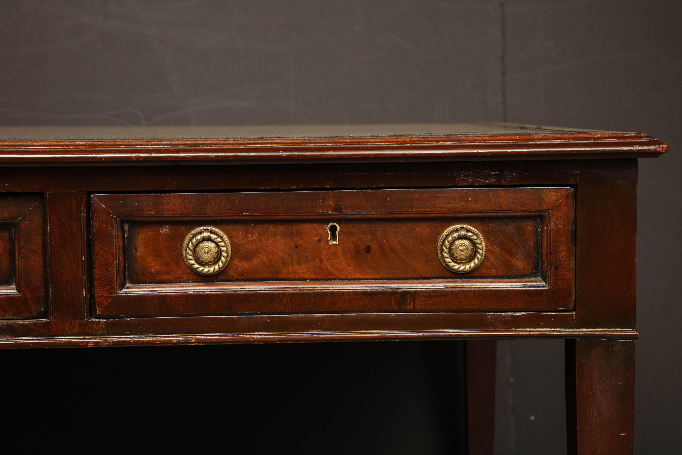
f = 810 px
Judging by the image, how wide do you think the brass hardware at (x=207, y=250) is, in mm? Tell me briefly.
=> The width of the brass hardware at (x=207, y=250) is 52 mm.
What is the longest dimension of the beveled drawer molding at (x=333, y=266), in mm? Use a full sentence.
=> Measured along its longest side, the beveled drawer molding at (x=333, y=266) is about 499 mm.
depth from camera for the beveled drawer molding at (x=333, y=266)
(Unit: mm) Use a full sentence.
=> From where the picture was taken, the beveled drawer molding at (x=333, y=266) is about 847 mm away.
